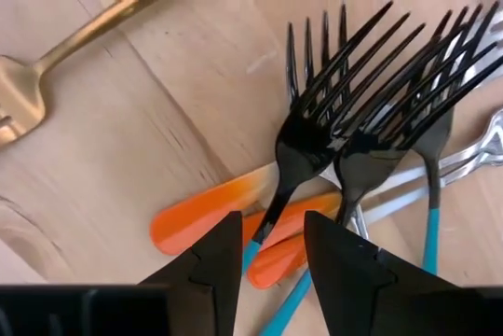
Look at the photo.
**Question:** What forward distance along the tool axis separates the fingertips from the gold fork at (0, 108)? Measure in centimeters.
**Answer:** 1.4 cm

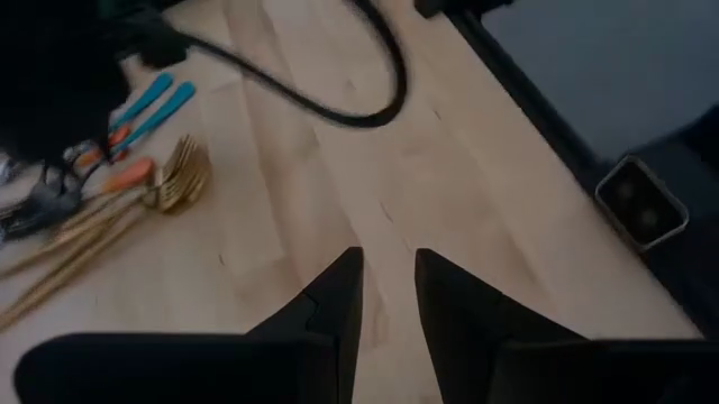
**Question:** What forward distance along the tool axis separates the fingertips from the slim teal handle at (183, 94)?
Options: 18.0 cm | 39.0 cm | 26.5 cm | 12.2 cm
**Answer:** 26.5 cm

